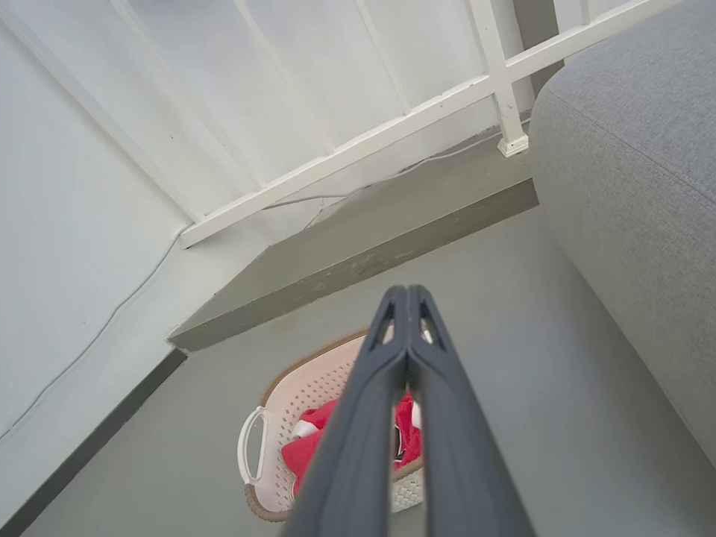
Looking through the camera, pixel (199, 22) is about 89.6 centimetres away.
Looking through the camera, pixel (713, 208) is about 21.4 centimetres away.
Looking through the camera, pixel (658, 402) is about 40.6 centimetres away.
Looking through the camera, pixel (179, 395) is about 95.6 centimetres away.
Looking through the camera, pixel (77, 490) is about 89.0 centimetres away.
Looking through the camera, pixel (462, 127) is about 104.6 centimetres away.
